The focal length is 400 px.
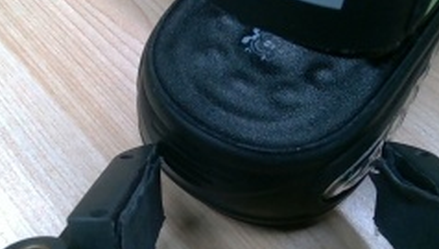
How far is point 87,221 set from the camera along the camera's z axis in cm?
6.2

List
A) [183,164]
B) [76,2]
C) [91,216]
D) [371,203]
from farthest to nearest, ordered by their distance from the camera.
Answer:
[76,2] > [371,203] > [183,164] > [91,216]

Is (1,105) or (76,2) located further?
(76,2)

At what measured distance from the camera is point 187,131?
0.266ft

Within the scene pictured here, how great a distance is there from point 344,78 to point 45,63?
0.338 ft

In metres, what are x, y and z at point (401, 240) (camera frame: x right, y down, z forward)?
(0.036, 0.023, 0.078)

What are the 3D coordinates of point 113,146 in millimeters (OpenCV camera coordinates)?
(-32, 7, 123)

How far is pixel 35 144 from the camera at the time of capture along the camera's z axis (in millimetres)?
123

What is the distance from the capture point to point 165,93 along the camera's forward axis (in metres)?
0.084

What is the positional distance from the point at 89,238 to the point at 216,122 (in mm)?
32

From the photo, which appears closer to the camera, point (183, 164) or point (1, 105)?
point (183, 164)

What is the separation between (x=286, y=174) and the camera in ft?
0.251

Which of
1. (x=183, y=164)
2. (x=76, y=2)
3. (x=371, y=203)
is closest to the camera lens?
(x=183, y=164)

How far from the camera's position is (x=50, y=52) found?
0.463ft

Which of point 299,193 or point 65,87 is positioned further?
point 65,87

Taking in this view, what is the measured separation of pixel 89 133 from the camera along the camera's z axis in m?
0.125

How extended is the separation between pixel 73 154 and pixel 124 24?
0.173ft

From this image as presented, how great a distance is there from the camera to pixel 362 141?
78 millimetres

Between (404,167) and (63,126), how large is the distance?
99 mm

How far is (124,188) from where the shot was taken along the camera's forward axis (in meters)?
0.071

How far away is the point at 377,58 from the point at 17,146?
10.4 cm

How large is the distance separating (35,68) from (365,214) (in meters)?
0.115

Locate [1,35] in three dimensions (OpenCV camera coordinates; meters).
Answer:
(-0.077, -0.031, 0.145)
